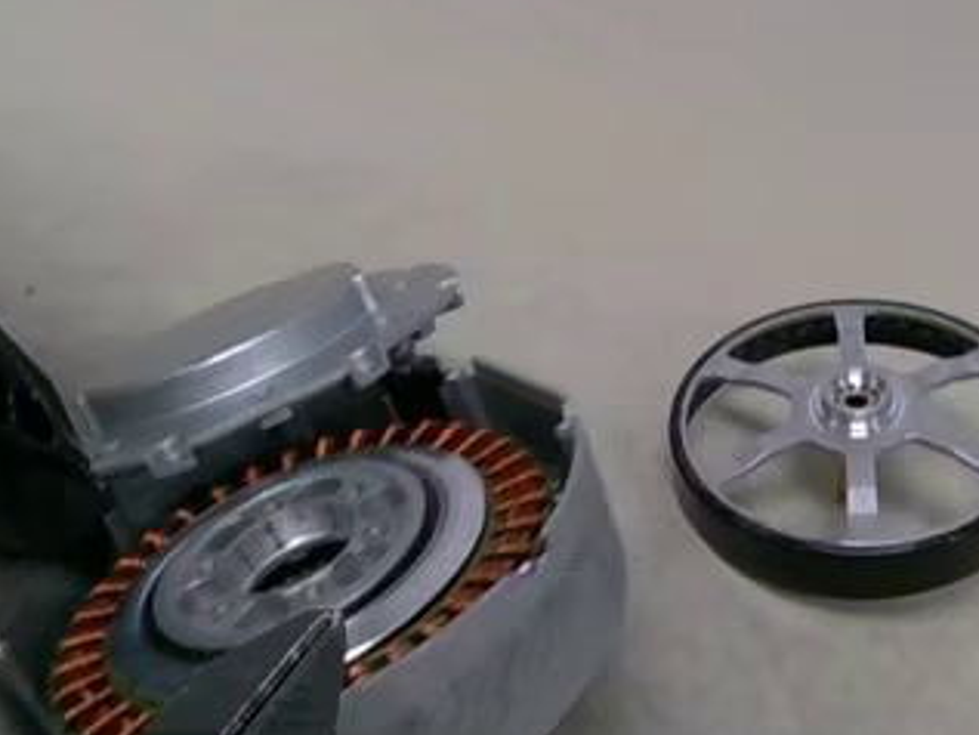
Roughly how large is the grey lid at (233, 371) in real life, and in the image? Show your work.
Physical size ≈ 6.7 cm
Edges: (83, 442), (453, 269)
Apparent size = √((453 − 83)² + (442 − 269)²) = 408 px
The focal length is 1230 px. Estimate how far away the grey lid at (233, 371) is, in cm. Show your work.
Depth = focal length × physical size / apparent size = 1230 × 6.7 / 408 = 20.2 cm
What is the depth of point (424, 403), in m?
0.202
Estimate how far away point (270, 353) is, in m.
0.190
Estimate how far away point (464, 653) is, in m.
0.150
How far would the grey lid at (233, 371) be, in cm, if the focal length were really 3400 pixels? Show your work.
Depth = focal length × physical size / apparent size = 3400 × 6.7 / 408 = 55.8 cm
